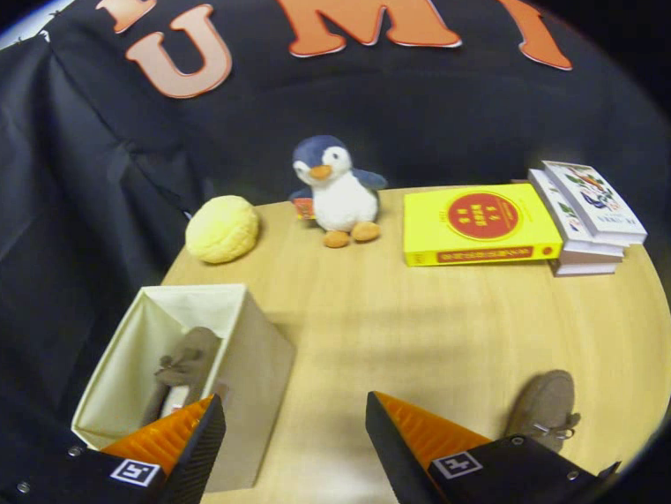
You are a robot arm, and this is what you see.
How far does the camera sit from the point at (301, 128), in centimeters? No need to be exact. Roughly 68 cm
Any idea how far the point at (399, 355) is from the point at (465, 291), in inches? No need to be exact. Roughly 6 in
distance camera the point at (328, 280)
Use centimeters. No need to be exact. Roughly 50 cm
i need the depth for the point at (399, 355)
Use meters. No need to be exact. Roughly 0.37 m
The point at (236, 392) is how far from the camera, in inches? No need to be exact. Roughly 10 in
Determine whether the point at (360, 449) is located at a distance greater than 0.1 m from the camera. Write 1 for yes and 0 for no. 1
